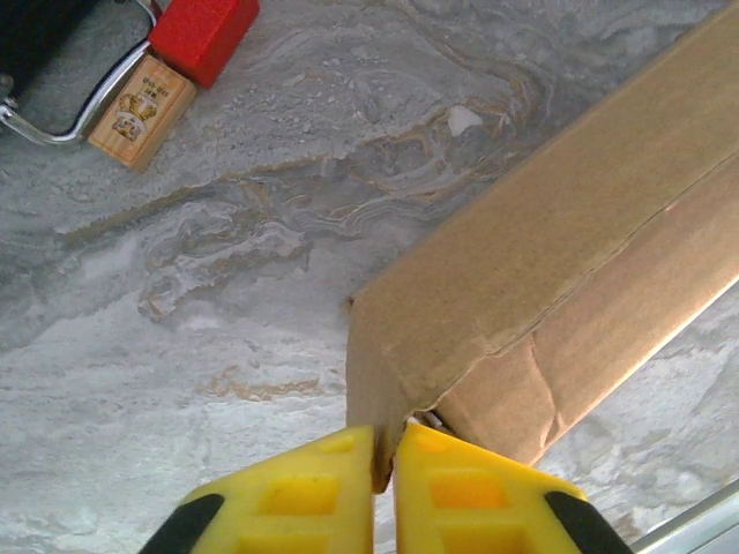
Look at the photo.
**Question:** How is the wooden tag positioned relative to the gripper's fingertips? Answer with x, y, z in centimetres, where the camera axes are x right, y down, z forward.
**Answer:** (-13.2, -12.9, 15.8)

